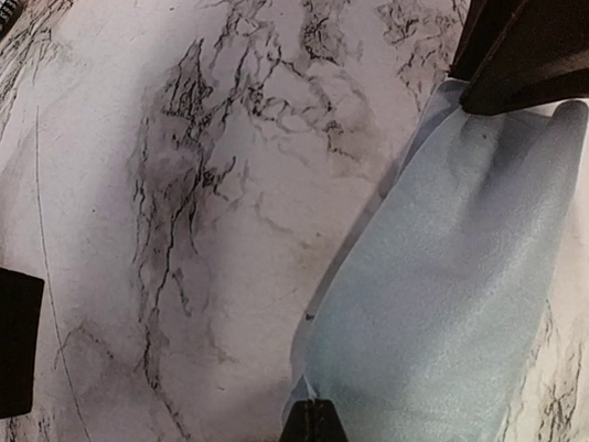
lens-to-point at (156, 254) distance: 0.119 m
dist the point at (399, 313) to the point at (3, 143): 0.191 m
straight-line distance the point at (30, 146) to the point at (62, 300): 0.076 m
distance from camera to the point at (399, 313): 0.102 m
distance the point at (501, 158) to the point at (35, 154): 0.189 m
